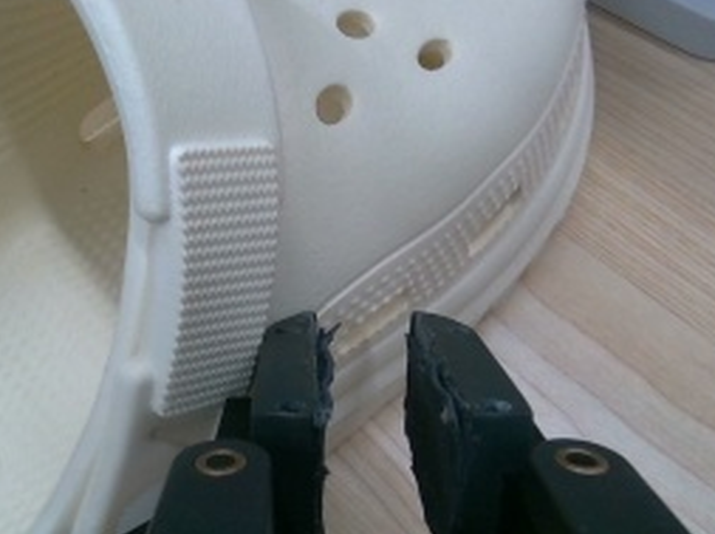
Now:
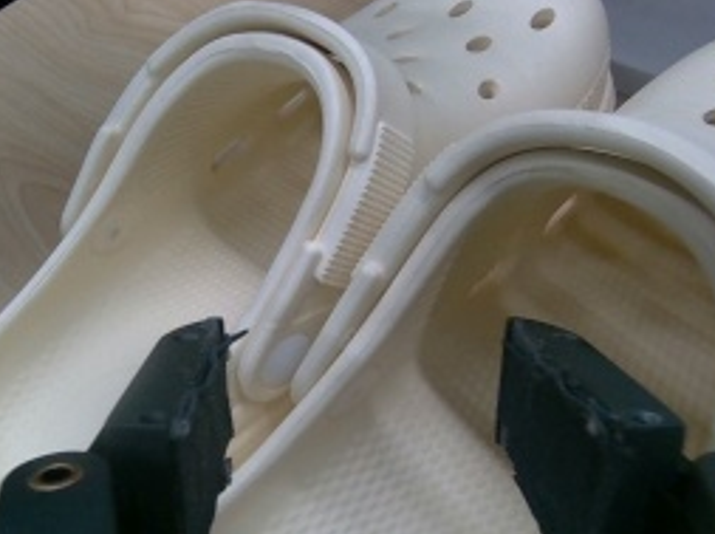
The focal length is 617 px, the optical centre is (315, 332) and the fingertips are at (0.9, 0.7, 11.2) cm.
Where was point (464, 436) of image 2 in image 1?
[84, 287]
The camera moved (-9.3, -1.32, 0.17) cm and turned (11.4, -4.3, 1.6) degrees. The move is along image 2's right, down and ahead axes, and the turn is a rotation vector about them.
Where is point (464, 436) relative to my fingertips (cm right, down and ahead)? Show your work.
Same point in image 1: (84, 287)
Lens distortion: small
Corrected for the turn = (84, 287) rotated by (-11.4, 4.3, -1.6) degrees = (135, 416)
Shift in x = 135 − 464 = -329 px
Pixels from centre = 135 − 315 = -180 px
Depth = (focal length × move right − pixels from centre × move ahead) / shift = (617 × (-9.3) − (-180) × 0.17) / (-329) = (-5738.1 − (-30.6)) / (-329) = -5707.5 / (-329) = 17.3 cm
Right of the camera = (x − centre x) × depth / focal length = (464 − 315) × 17.3 / 617 = 4.2 cm
Down from the camera = (y − centre y) × depth / focal length = (436 − 332) × 17.3 / 617 = 2.9 cm
From the fingertips = (right, down, depth) − fingertips = (4.2, 2.9, 17.3) − (0.9, 0.7, 11.2) = (3.3, 2.2, 6.1) cm
Would closing now pinch that exact spot? no
